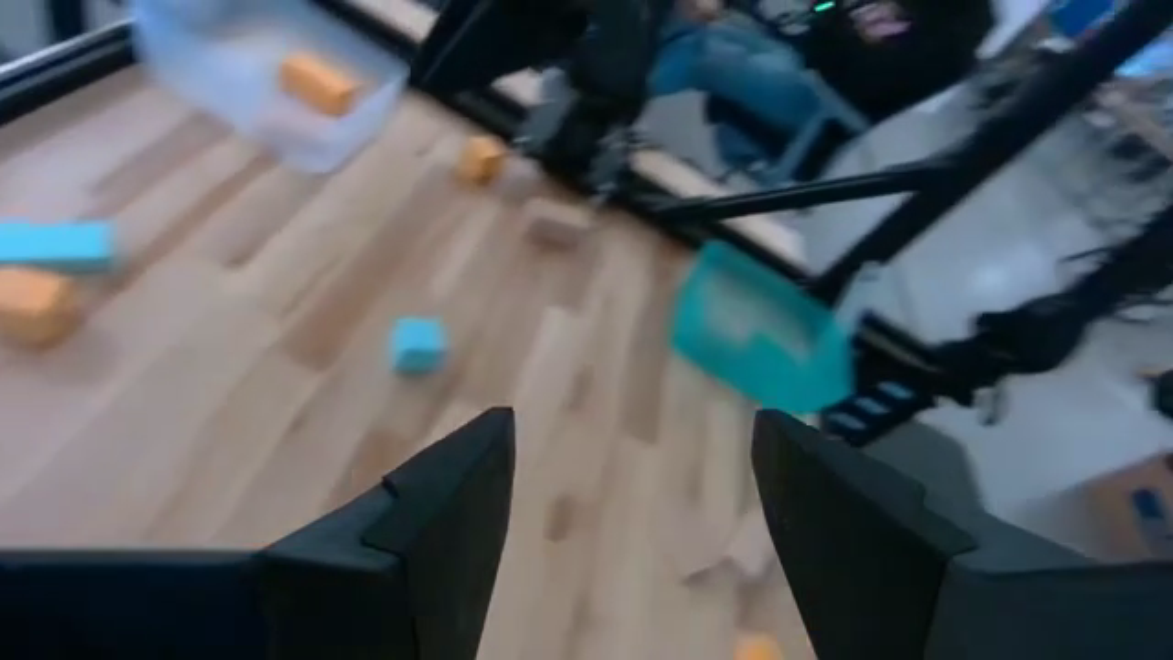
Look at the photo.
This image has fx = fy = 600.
Does dragging the orange block seen at column 316, row 83 rightward take it away from the middle of the image?
no

Scanning the photo from top to bottom, do you reach the orange block seen at column 316, row 83 before the teal block seen at column 416, row 341?
yes

